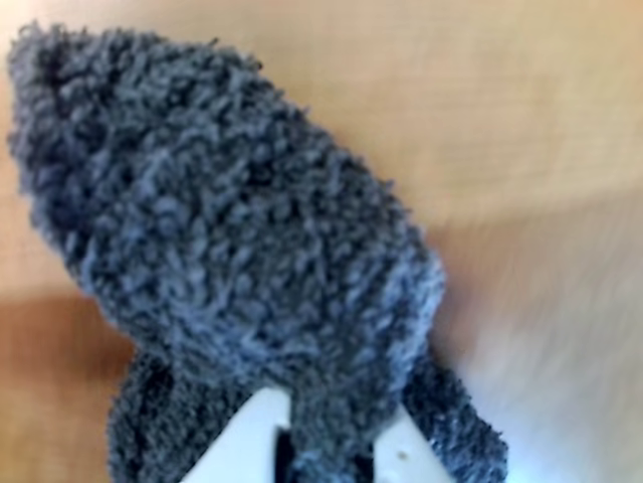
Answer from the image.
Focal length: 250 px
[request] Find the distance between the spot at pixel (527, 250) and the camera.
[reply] It's roughly 12.3 cm from the lens.
